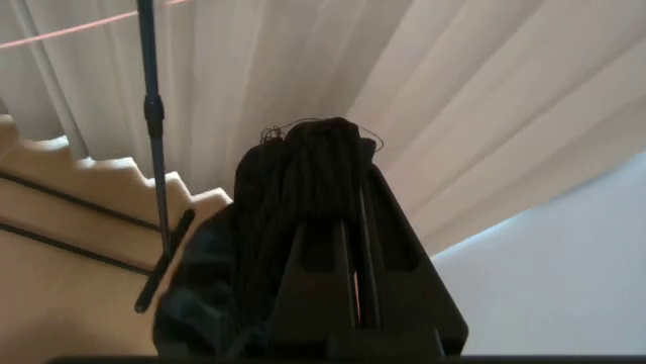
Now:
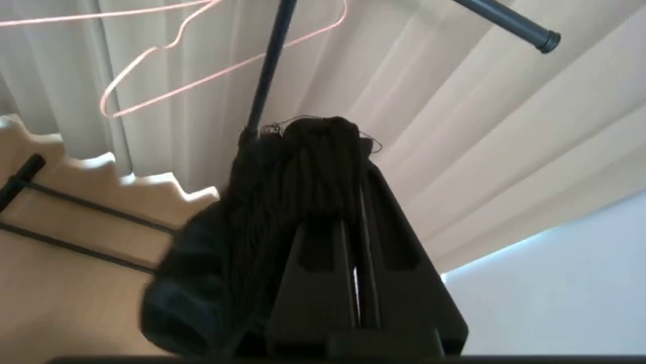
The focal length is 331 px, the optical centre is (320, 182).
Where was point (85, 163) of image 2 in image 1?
[39, 144]
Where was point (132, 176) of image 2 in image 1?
[89, 160]
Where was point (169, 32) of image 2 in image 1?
out of view
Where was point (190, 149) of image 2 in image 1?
[141, 130]
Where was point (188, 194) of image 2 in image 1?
[149, 180]
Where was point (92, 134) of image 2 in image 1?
[46, 117]
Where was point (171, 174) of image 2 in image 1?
[130, 159]
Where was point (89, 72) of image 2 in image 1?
[27, 46]
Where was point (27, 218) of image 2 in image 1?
out of view
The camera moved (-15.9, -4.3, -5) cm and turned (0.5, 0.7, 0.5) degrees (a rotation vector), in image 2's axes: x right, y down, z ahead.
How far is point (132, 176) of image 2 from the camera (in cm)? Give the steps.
In image 1: (89, 160)
Lens distortion: small
Without the rotation = (89, 160) rotated by (-0.5, -0.7, -0.5) degrees = (83, 165)
Shift in x = 83 - 132 = -49 px
Pixels from centre = 83 - 320 = -237 px
Depth = (focal length * move right - pixels from centre * move ahead) / shift = (331 * (-15.9) - (-237) * (-5)) / (-49) = (-5262.9 - 1185) / (-49) = -6447.9 / (-49) = 131.6 cm
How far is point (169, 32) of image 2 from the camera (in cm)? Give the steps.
In image 1: out of view, so can't triangulate
Depth by eye ~ 78.1 cm
